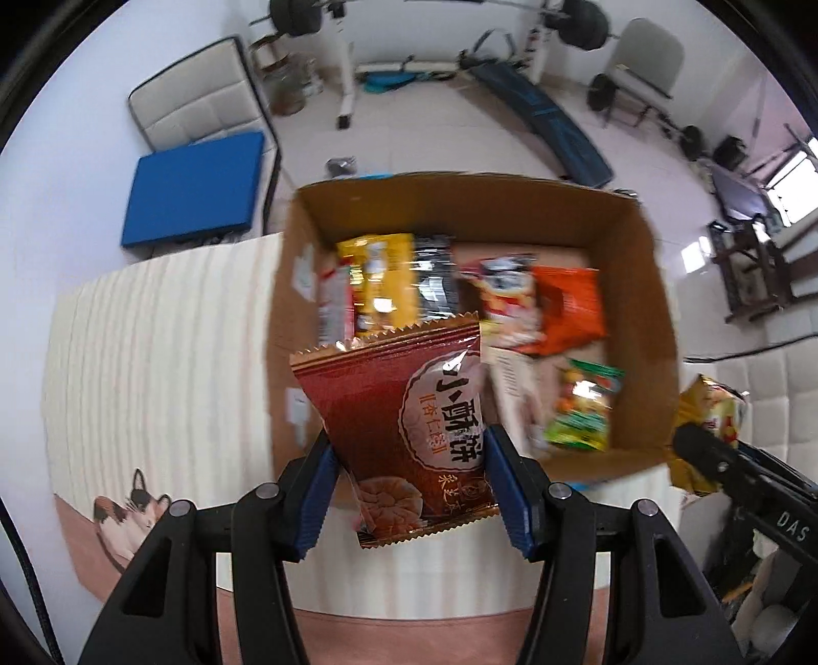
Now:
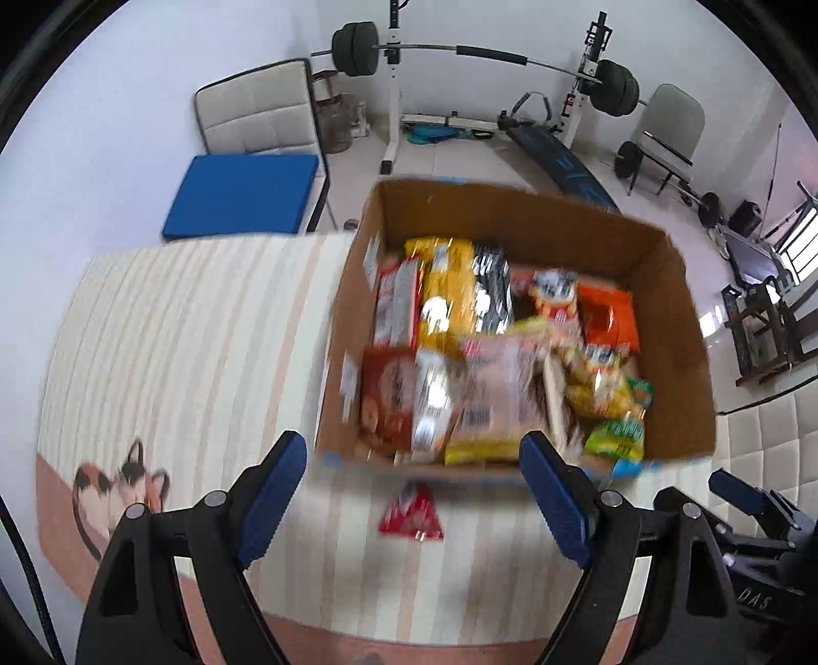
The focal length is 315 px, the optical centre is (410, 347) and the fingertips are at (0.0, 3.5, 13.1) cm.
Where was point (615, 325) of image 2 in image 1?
[575, 308]
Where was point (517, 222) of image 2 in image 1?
[454, 205]
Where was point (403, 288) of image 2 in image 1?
[340, 297]
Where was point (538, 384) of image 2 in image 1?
[489, 383]
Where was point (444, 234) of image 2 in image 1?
[382, 229]
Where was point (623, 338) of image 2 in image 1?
[586, 321]
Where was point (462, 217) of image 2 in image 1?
[396, 211]
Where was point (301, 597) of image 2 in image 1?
[298, 588]
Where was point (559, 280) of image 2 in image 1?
[511, 266]
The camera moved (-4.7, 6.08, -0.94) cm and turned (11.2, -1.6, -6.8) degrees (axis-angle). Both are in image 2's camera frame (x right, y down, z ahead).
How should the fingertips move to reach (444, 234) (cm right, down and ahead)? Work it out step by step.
Same point in image 1: (382, 229)
Lens distortion: small
Corrected for the turn = (382, 229) rotated by (-11.2, 1.6, 6.8) degrees = (402, 293)
Parallax in y = 293 − 234 = 59 px
Pixels from centre = 293 − 347 = -54 px
Depth = (focal length × move down − pixels from centre × move ahead) / parallax = (315 × 6.08 − (-54) × (-0.94)) / 59 = (1915.2 − 50.76) / 59 = 1864.44 / 59 = 31.6 cm
Right of the camera ≈ 3.6 cm
Down from the camera ≈ -12.0 cm
Offset = (right, down, depth) − fingertips = (3.6, -12.0, 31.6) − (0.0, 3.5, 13.1) = (3.6, -15.5, 18.5) cm
Would closing now pinch that exact spot? no
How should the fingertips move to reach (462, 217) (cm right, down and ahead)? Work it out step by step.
Same point in image 1: (396, 211)
Lens distortion: small
Corrected for the turn = (396, 211) rotated by (-11.2, 1.6, 6.8) degrees = (417, 279)
Parallax in y = 279 − 217 = 62 px
Pixels from centre = 279 − 347 = -68 px
Depth = (focal length × move down − pixels from centre × move ahead) / parallax = (315 × 6.08 − (-68) × (-0.94)) / 62 = (1915.2 − 63.92) / 62 = 1851.28 / 62 = 29.9 cm
Right of the camera ≈ 5.3 cm
Down from the camera ≈ -13.3 cm
Offset = (right, down, depth) − fingertips = (5.3, -13.3, 29.9) − (0.0, 3.5, 13.1) = (5.3, -16.8, 16.8) cm
Would closing now pinch that exact spot? no
